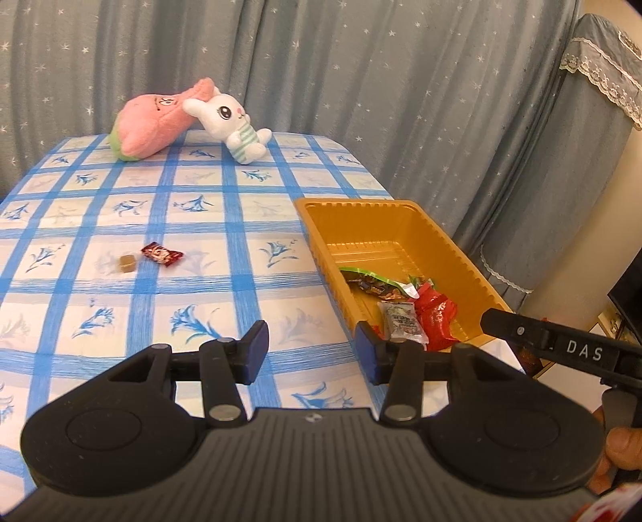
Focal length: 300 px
the point at (539, 107)/the point at (239, 197) closer to camera:
The point at (239, 197).
the point at (178, 222) z distance from camera:
414 millimeters.
depth gap the point at (263, 162) vs the point at (499, 300):
297 millimeters.
the point at (166, 126) range from camera:
505 millimeters.
depth reading for the point at (435, 162):
1105 millimeters.
